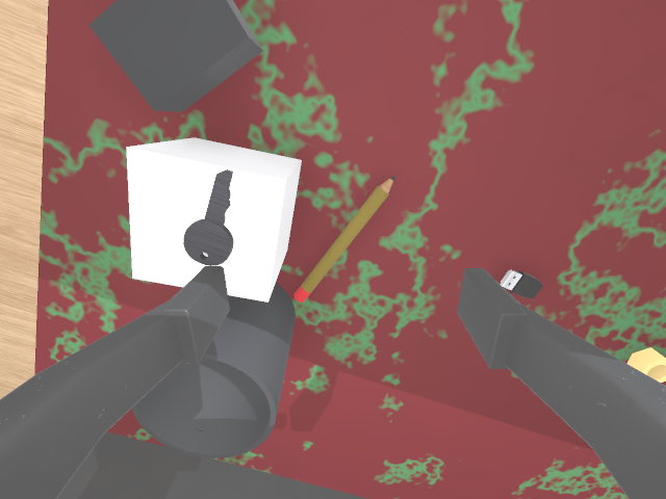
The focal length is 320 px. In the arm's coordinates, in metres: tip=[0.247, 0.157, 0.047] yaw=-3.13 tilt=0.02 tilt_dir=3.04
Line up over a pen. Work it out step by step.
Pen: pixel (343, 240)
Spot straight below the gripper: (339, 230)
Offset right in the picture ≈ 0.003 m
Offset up in the picture ≈ -0.004 m
Picture right, in the arm's axes = (cos(yaw), sin(yaw)) = (cos(-3.13), sin(-3.13)) = (-1.000, -0.012)
Picture up, in the arm's axes = (-sin(yaw), cos(yaw)) = (0.012, -1.000)
Move = offset right × picture right + offset up × picture up = 0.003 × (-1.000, -0.012) + (-0.004) × (0.012, -1.000) = (-0.003, 0.004) m
Goal = tip + move = (0.247, 0.157) + (-0.003, 0.004) = (0.244, 0.161) m
Length of the move = √((-0.003)² + 0.004²) = 0.005 m
Lined up before moving (within 0.02 m)? 0.005 < 0.02, so yes
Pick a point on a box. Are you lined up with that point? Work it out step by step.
Box: pixel (183, 201)
Spot straight below the gripper: (339, 230)
Offset right in the picture ≈ -0.074 m
Offset up in the picture ≈ 0.040 m
Picture right, in the arm's axes = (cos(yaw), sin(yaw)) = (cos(-3.13), sin(-3.13)) = (-1.000, -0.012)
Picture up, in the arm's axes = (-sin(yaw), cos(yaw)) = (0.012, -1.000)
Move = offset right × picture right + offset up × picture up = -0.074 × (-1.000, -0.012) + 0.040 × (0.012, -1.000) = (0.074, -0.039) m
Goal = tip + move = (0.247, 0.157) + (0.074, -0.039) = (0.321, 0.118) m
Length of the move = √(0.074² + (-0.039)²) = 0.084 m
Lined up (within 0.02 m)? 0.084 ≥ 0.02, so no
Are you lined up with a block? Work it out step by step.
Block: pixel (176, 47)
Spot straight below the gripper: (339, 230)
Offset right in the picture ≈ -0.082 m
Offset up in the picture ≈ 0.108 m
Picture right, in the arm's axes = (cos(yaw), sin(yaw)) = (cos(-3.13), sin(-3.13)) = (-1.000, -0.012)
Picture up, in the arm's axes = (-sin(yaw), cos(yaw)) = (0.012, -1.000)
Move = offset right × picture right + offset up × picture up = -0.082 × (-1.000, -0.012) + 0.108 × (0.012, -1.000) = (0.083, -0.107) m
Goal = tip + move = (0.247, 0.157) + (0.083, -0.107) = (0.330, 0.050) m
Length of the move = √(0.083² + (-0.107)²) = 0.135 m
Lined up (within 0.02 m)? 0.135 ≥ 0.02, so no
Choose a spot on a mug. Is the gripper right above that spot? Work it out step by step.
Mug: pixel (222, 393)
Spot straight below the gripper: (339, 230)
Offset right in the picture ≈ -0.085 m
Offset up in the picture ≈ -0.107 m
Picture right, in the arm's axes = (cos(yaw), sin(yaw)) = (cos(-3.13), sin(-3.13)) = (-1.000, -0.012)
Picture up, in the arm's axes = (-sin(yaw), cos(yaw)) = (0.012, -1.000)
Move = offset right × picture right + offset up × picture up = -0.085 × (-1.000, -0.012) + (-0.107) × (0.012, -1.000) = (0.084, 0.108) m
Goal = tip + move = (0.247, 0.157) + (0.084, 0.108) = (0.331, 0.265) m
Length of the move = √(0.084² + 0.108²) = 0.137 m
Lined up (within 0.02 m)? 0.137 ≥ 0.02, so no
